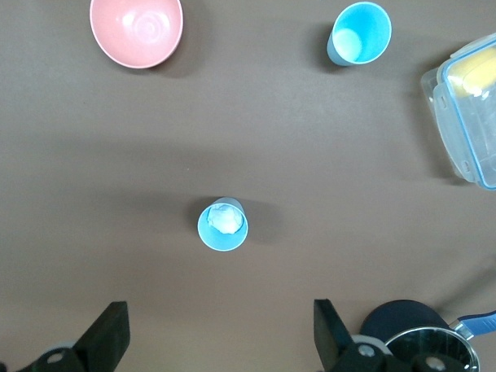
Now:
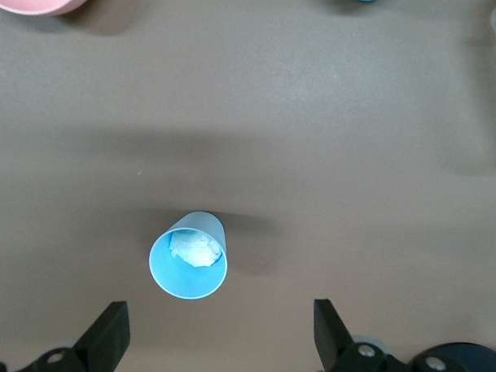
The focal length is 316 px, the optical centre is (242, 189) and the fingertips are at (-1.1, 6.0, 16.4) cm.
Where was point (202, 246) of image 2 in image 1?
[230, 219]
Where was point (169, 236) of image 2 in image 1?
[208, 212]
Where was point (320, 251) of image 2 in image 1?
[309, 229]
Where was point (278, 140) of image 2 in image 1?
[283, 151]
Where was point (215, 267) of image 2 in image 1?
[237, 234]
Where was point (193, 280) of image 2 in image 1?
[222, 241]
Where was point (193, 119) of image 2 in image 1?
[226, 135]
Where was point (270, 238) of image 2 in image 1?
[275, 218]
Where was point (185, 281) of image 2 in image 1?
[217, 241]
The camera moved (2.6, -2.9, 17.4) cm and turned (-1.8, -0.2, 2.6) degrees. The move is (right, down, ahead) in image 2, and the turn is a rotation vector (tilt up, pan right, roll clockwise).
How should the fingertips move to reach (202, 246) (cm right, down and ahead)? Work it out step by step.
Match in image 1: (230, 219)
Lens distortion: small
Without the rotation = (230, 219) rotated by (1.8, 0.2, -2.6) degrees = (232, 209)
Parallax in y = 209 - 246 = -37 px
Pixels from centre = 209 - 189 = 20 px
Depth = (focal length * move down - pixels from centre * move ahead) / parallax = (316 * (-2.9) - 20 * 17.4) / (-37) = (-916.4 - 348) / (-37) = -1264.4 / (-37) = 34.2 cm
Right of the camera = (x - centre x) * depth / focal length = (202 - 242) * 34.2 / 316 = -4.3 cm
Down from the camera = (y - centre y) * depth / focal length = (246 - 189) * 34.2 / 316 = 6.2 cm
From the fingertips = (right, down, depth) - fingertips = (-4.3, 6.2, 34.2) - (-1.1, 6.0, 16.4) = (-3.2, 0.2, 17.8) cm
Between the fingers? no
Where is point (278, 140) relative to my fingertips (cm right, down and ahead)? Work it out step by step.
Match in image 1: (283, 151)
Lens distortion: small
Without the rotation = (283, 151) rotated by (1.8, 0.2, -2.6) degrees = (282, 139)
Parallax in x = 282 - 278 = 4 px, too small to triangulate
Depth by eye ≈ 35.1 cm
Right of the camera = (x - centre x) * depth / focal length = (278 - 242) * 35.1 / 316 = 4.0 cm
Down from the camera = (y - centre y) * depth / focal length = (140 - 189) * 35.1 / 316 = -5.4 cm
From the fingertips = (right, down, depth) - fingertips = (4.0, -5.4, 35.1) - (-1.1, 6.0, 16.4) = (5.1, -11.4, 18.7) cm
Between the fingers? no
